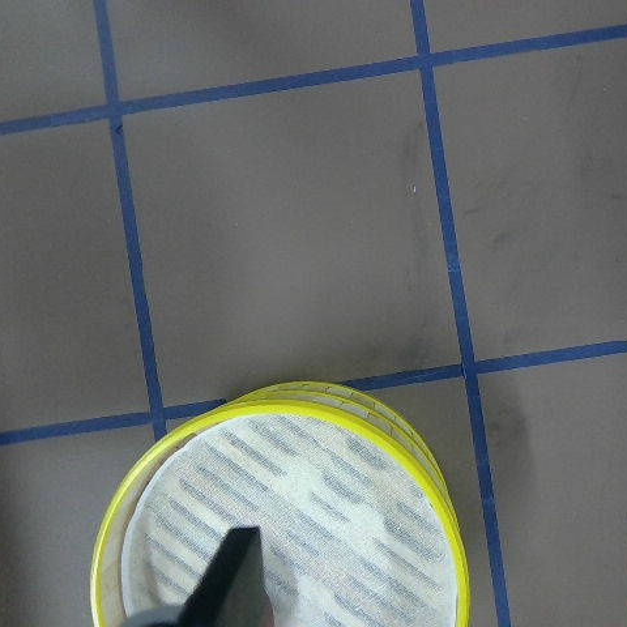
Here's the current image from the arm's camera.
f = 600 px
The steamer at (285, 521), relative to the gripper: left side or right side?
left
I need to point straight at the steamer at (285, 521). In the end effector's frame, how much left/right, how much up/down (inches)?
3.3in to the left, then 3.7in down
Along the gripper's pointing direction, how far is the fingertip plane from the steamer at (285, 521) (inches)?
8.6in
